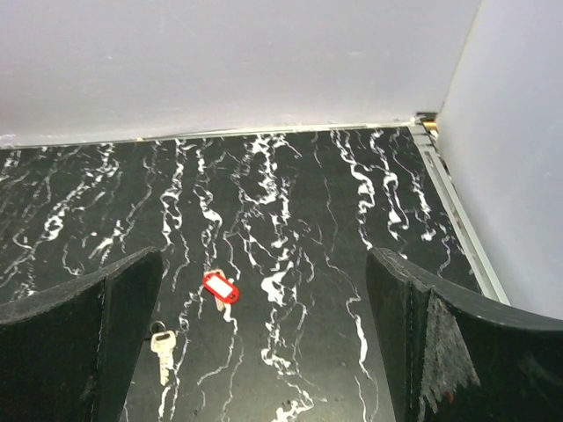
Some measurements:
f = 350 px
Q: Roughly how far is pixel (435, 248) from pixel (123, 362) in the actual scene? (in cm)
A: 39.6 cm
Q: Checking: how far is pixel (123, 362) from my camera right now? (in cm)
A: 11.4 cm
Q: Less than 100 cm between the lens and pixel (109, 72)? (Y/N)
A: Y
